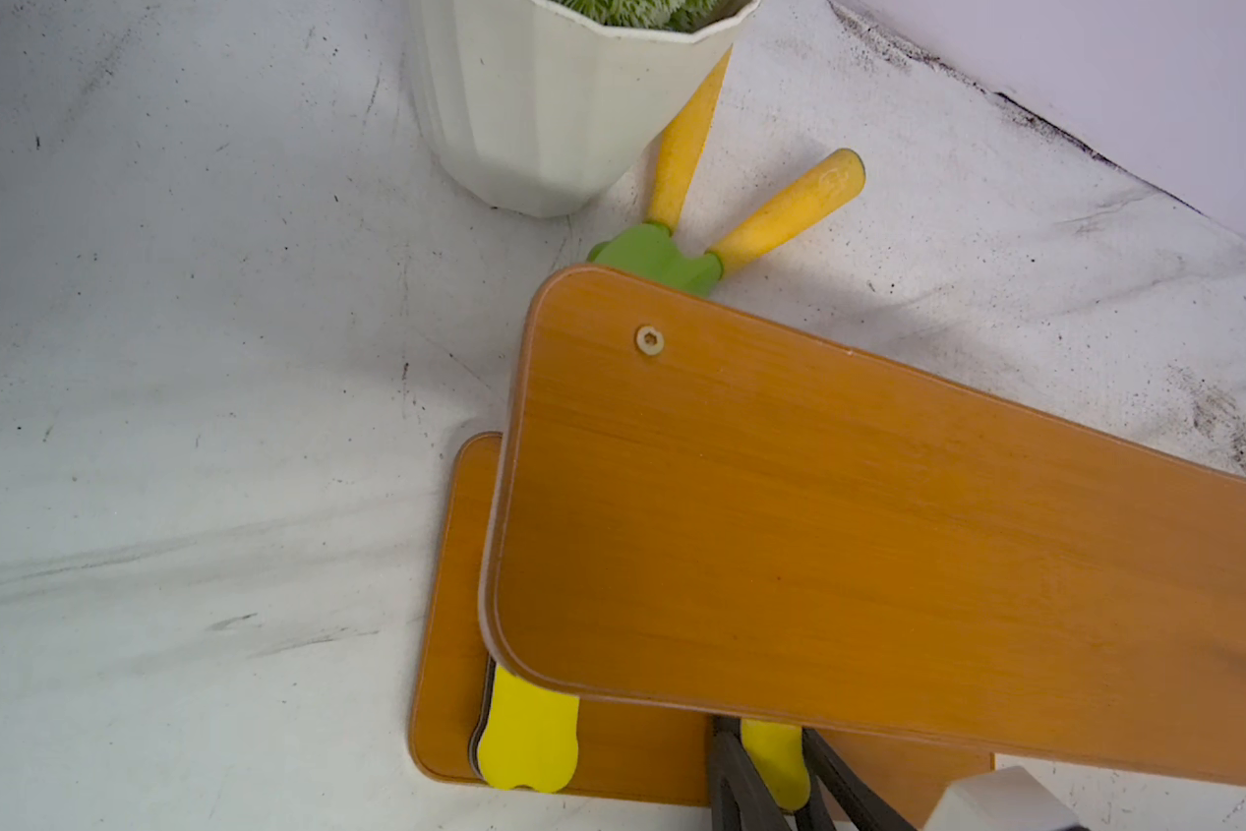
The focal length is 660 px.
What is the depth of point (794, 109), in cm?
39.3
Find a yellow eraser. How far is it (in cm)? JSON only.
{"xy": [530, 730], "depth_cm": 25.3}
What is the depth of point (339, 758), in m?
0.257
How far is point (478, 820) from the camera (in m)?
0.269
